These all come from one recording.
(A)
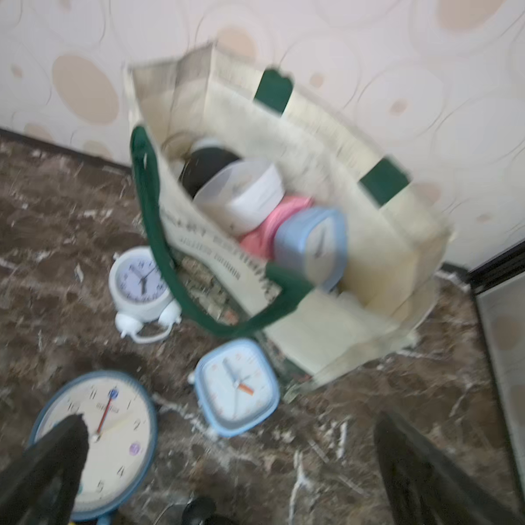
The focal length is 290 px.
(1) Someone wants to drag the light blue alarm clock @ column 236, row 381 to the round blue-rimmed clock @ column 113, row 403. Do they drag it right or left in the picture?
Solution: left
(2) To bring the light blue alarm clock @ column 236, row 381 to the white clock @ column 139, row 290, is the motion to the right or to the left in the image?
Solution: left
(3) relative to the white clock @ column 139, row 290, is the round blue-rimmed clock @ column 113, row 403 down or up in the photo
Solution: down
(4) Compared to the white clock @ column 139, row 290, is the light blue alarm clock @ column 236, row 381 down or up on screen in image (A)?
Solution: down
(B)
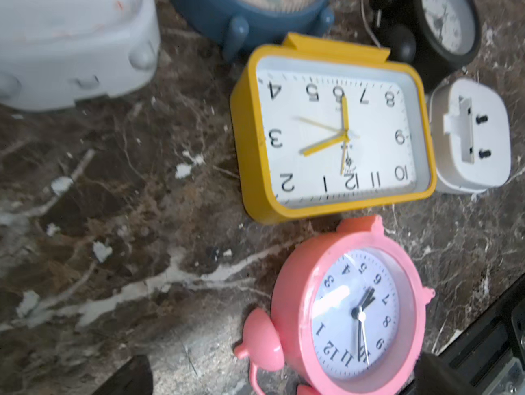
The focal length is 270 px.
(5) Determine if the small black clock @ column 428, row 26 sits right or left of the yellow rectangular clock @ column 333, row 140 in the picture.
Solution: right
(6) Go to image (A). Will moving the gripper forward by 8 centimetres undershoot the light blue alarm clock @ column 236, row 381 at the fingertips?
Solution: yes
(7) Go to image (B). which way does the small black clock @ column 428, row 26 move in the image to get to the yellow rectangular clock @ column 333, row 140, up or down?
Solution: down
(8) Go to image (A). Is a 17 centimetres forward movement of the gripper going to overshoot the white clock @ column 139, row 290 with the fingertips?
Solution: no
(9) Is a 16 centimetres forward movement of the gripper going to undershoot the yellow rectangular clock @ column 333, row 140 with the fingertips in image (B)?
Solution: no
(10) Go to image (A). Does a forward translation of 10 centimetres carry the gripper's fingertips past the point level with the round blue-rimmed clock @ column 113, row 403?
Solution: no
